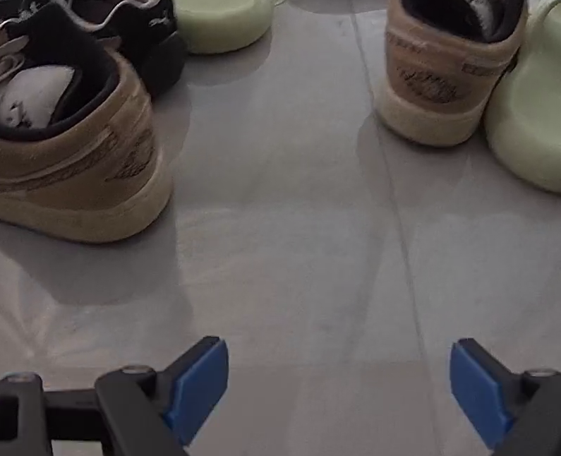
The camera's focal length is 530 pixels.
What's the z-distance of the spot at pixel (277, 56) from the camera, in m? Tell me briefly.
Looks like 0.395 meters.

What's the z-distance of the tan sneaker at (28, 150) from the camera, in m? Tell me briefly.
Looks like 0.228 meters.

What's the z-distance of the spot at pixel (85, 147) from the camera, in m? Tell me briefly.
Looks like 0.234 meters.

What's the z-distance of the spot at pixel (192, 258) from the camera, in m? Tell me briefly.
Looks like 0.290 meters.

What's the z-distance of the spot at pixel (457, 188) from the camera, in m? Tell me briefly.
Looks like 0.325 meters.

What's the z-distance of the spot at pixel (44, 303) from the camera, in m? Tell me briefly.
Looks like 0.270 meters.

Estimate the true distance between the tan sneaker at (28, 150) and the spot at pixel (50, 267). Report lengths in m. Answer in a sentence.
That's roughly 0.081 meters.

